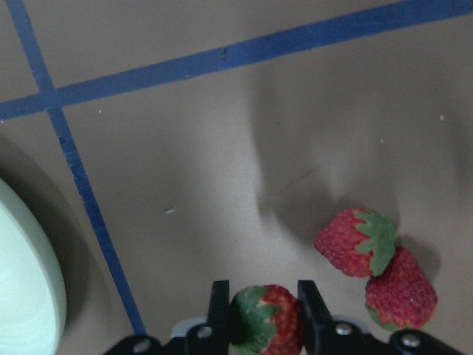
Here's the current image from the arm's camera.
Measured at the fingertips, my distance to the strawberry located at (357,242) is 5.2 centimetres.
